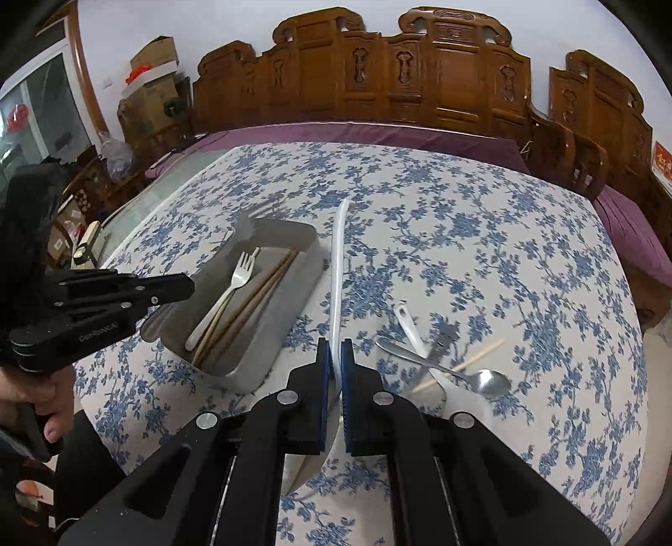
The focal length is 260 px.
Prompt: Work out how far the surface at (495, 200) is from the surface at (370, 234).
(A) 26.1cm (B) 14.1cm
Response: (A)

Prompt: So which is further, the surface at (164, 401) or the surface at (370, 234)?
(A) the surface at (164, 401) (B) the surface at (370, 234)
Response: (B)

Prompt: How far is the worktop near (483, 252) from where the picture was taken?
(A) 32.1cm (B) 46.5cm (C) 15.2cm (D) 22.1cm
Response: (A)

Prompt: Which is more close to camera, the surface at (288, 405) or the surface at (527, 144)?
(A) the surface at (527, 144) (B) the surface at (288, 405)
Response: (B)

